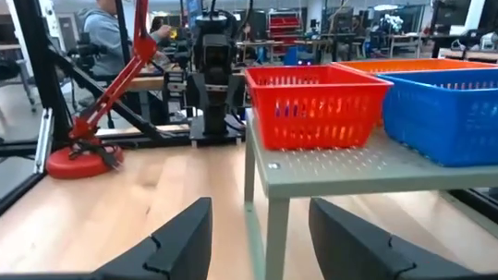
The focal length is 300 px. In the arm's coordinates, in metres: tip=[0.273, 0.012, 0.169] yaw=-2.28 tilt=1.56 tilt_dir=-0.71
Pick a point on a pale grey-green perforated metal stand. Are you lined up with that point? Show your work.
Pale grey-green perforated metal stand: at (358, 166)
Going straight down, the gripper lands: below the image
Gap right in the image ≈ 0.081 m
Gap up in the image ≈ 0.113 m
Image right, in the arm's axes = (cos(yaw), sin(yaw)) = (cos(-2.28), sin(-2.28)) = (-0.651, -0.759)
Image up, in the arm's axes = (-sin(yaw), cos(yaw)) = (0.759, -0.651)
Move = gap right * image right + gap up * image up = 0.081 * (-0.651, -0.759) + 0.113 * (0.759, -0.651) = (0.033, -0.135) m
Goal = tip + move = (0.273, 0.012) + (0.033, -0.135) = (0.306, -0.123) m
Distance to move = sqrt(0.033^2 + (-0.135)^2) = 0.139 m
Lined up (within 0.02 m)? 0.139 >= 0.02, so no
